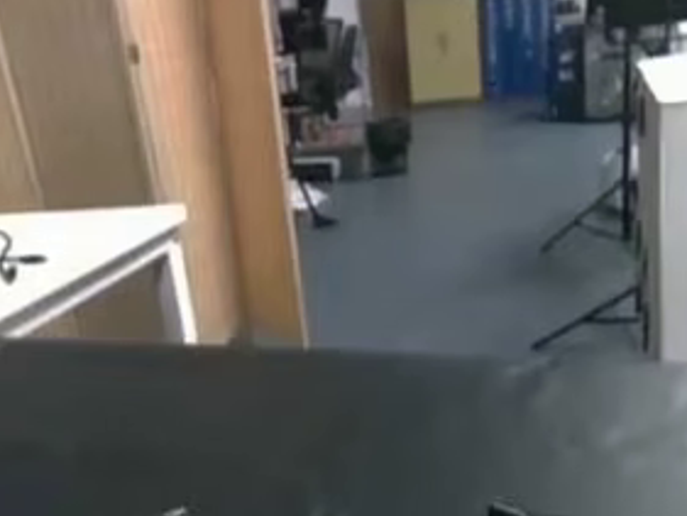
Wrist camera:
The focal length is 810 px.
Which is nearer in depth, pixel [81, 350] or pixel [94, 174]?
pixel [81, 350]
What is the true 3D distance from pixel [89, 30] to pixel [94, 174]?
around 0.38 metres
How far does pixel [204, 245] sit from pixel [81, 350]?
around 1.62 metres
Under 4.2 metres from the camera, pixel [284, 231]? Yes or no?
yes
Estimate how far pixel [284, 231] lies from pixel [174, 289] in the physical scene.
around 0.94 metres
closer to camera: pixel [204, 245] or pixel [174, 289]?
pixel [174, 289]
